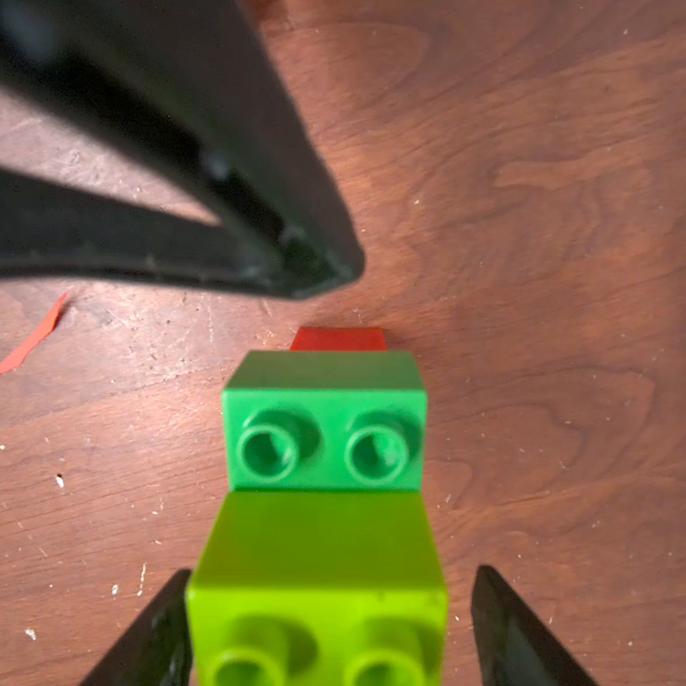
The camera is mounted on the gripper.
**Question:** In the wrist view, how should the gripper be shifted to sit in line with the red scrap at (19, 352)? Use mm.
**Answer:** left 128, then up 14

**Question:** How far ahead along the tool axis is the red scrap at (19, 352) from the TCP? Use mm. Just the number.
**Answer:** 87

